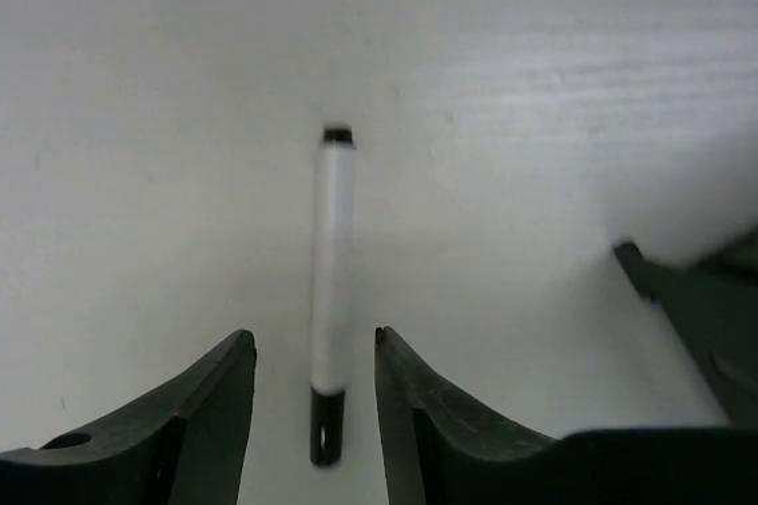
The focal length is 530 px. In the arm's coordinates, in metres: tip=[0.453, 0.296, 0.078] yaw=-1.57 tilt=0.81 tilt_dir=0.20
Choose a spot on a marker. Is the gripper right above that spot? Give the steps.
Marker: pixel (332, 364)
Spot straight below the gripper: (342, 314)
Offset right in the picture ≈ -0.004 m
Offset up in the picture ≈ -0.019 m
Picture right, in the arm's axes = (cos(yaw), sin(yaw)) = (cos(-1.57), sin(-1.57)) = (0.001, -1.000)
Picture up, in the arm's axes = (-sin(yaw), cos(yaw)) = (1.000, 0.001)
Move = offset right * picture right + offset up * picture up = -0.004 * (0.001, -1.000) + (-0.019) * (1.000, 0.001) = (-0.019, 0.004) m
Goal = tip + move = (0.453, 0.296) + (-0.019, 0.004) = (0.434, 0.300) m
Distance to move = sqrt((-0.019)^2 + 0.004^2) = 0.019 m
Lined up (within 0.02 m)? 0.019 < 0.02, so yes
